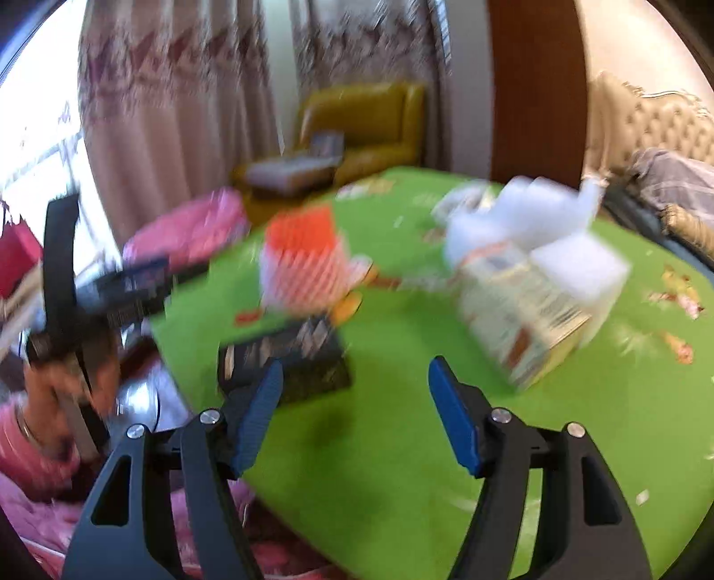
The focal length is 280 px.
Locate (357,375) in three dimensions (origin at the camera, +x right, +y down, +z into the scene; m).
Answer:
(0.001, 0.057, 0.186)

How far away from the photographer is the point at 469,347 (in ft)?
0.625

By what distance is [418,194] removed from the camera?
1.480 feet

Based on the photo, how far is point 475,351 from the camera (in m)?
0.187

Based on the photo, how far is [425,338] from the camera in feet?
0.668

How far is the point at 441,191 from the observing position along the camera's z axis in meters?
0.459

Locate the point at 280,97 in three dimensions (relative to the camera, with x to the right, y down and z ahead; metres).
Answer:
(-0.504, -1.309, 1.447)

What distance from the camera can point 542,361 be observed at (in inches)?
5.08

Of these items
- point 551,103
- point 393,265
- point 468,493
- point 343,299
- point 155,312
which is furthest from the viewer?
point 551,103

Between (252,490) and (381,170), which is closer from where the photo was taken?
(252,490)

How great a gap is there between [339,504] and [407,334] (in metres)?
0.133

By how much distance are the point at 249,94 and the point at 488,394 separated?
6.025 feet

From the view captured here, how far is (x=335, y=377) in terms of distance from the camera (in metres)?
0.164

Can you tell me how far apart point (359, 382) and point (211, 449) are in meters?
0.129

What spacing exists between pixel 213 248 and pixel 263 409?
33.5 centimetres

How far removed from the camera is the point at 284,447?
14.7 centimetres

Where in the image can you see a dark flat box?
(286, 362)

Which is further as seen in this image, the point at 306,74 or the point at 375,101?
the point at 306,74
